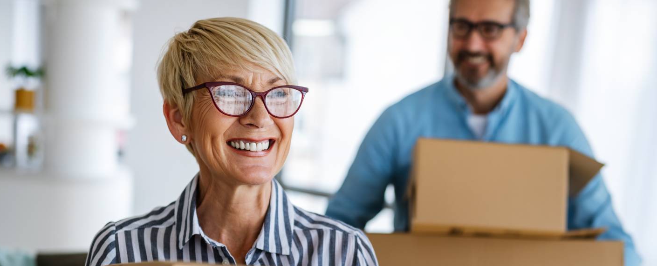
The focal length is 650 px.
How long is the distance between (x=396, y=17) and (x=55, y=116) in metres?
1.97

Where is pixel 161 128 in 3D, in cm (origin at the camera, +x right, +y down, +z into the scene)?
(-104, -3, 413)

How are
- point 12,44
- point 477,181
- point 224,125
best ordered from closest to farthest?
point 224,125
point 477,181
point 12,44

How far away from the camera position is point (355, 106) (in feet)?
13.5

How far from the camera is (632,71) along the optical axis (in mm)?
3051

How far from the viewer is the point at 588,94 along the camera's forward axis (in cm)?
313

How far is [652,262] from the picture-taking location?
3.06 metres

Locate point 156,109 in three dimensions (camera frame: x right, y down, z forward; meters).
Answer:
(-1.07, -0.15, 4.15)

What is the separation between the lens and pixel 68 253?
9.03 ft

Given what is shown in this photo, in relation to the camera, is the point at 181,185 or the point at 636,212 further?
the point at 181,185

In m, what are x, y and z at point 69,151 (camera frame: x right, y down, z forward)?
(-1.32, 0.10, 3.42)

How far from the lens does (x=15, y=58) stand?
4.99 metres

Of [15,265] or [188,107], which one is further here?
[15,265]

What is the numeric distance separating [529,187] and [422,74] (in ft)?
8.88

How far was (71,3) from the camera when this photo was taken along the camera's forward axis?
329 centimetres

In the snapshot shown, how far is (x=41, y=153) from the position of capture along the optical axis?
4.10 metres

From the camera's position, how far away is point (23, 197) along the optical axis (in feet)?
11.7

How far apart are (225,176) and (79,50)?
2.63m

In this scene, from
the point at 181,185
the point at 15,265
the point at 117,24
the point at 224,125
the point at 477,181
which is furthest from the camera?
the point at 181,185

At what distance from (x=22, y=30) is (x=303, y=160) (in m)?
2.40

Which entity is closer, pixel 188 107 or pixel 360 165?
pixel 188 107

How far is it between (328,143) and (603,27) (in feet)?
6.02

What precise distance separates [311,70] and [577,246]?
10.4 feet
